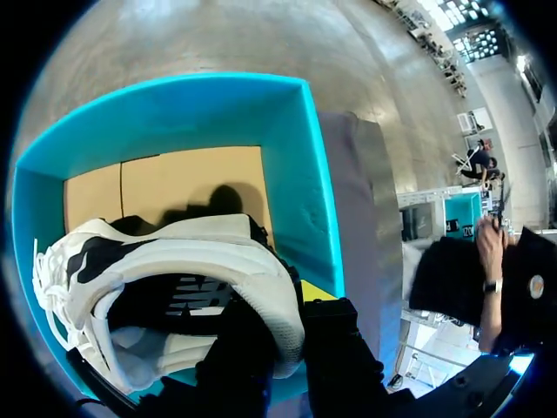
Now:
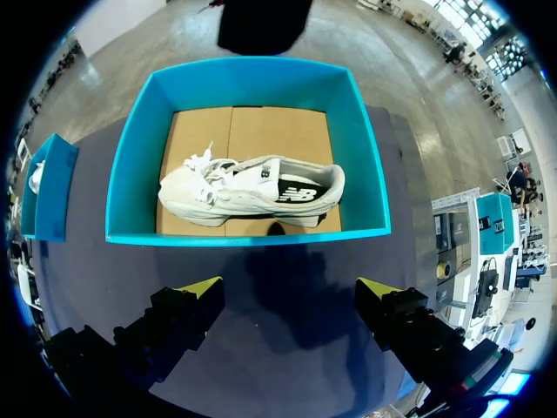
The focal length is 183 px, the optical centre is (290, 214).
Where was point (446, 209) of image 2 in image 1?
[411, 206]
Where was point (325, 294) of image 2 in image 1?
hidden
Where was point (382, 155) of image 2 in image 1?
[346, 195]
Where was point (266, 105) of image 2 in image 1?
[166, 149]
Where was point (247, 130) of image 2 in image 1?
[144, 203]
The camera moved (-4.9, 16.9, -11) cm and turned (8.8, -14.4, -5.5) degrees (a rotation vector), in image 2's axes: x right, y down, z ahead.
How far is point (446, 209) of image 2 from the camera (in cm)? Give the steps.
In image 1: (411, 206)
Lens distortion: too large to triangulate
Estimated depth ≈ 76.7 cm
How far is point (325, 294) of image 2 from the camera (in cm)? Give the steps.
In image 1: hidden, so can't triangulate
Estimated depth ≈ 31.7 cm
